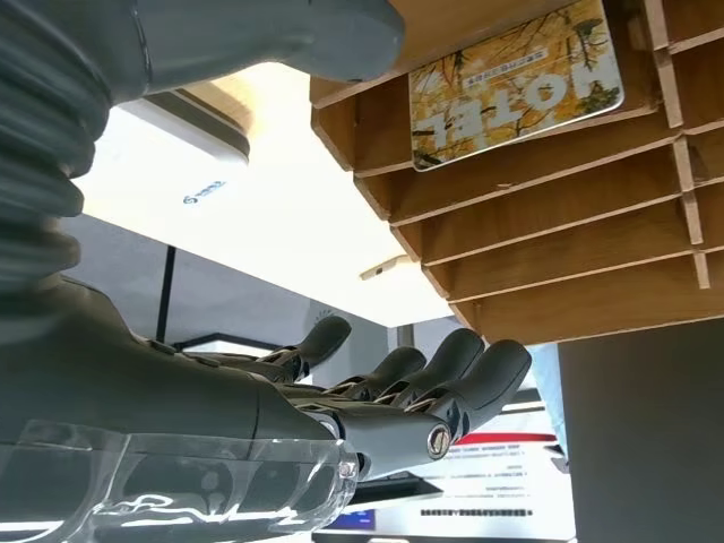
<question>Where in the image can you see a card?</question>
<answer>column 515, row 83</answer>
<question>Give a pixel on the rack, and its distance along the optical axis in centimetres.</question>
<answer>column 722, row 259, 18.1 centimetres</answer>
